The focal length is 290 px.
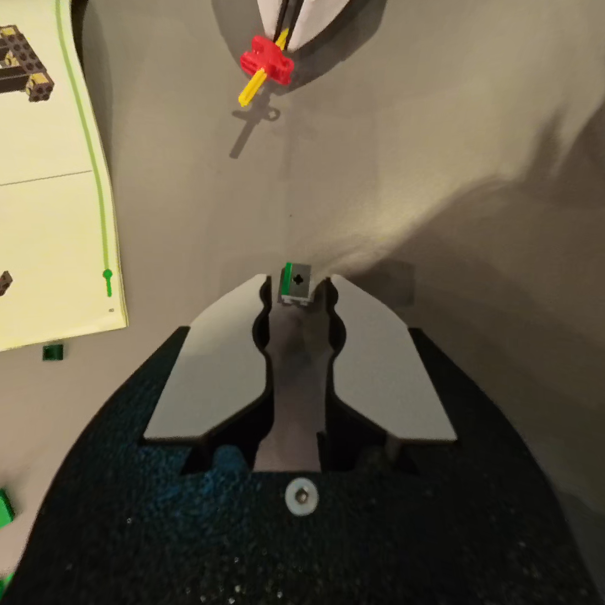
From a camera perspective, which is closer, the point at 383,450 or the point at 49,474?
the point at 383,450

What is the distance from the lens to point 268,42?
128 millimetres

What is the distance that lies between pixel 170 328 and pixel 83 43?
167 mm

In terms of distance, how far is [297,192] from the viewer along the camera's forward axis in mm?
152

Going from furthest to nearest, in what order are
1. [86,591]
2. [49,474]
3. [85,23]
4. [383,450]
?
[85,23] > [49,474] > [383,450] > [86,591]

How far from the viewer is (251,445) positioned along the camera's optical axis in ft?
0.246

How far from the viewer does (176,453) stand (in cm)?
5.9

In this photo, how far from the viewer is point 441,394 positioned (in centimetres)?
7.3

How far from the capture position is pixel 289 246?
14.9 centimetres

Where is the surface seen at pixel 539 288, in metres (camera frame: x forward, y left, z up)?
(0.149, -0.122, 0.007)

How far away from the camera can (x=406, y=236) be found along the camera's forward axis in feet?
0.495

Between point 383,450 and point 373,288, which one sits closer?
point 383,450

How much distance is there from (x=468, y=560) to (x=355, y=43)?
218 millimetres

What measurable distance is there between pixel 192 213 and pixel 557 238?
0.192 meters

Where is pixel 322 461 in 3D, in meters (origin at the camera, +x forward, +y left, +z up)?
(0.139, -0.009, -0.076)

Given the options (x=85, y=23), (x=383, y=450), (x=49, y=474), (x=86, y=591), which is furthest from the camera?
(x=85, y=23)

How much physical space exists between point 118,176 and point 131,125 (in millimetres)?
29

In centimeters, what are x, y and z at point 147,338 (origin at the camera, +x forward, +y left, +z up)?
(14.3, 7.8, -1.8)

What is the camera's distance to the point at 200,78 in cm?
15.6

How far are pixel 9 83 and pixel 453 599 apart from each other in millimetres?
245

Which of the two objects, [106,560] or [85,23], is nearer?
[106,560]

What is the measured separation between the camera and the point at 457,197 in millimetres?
153

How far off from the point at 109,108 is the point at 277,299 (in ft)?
0.458
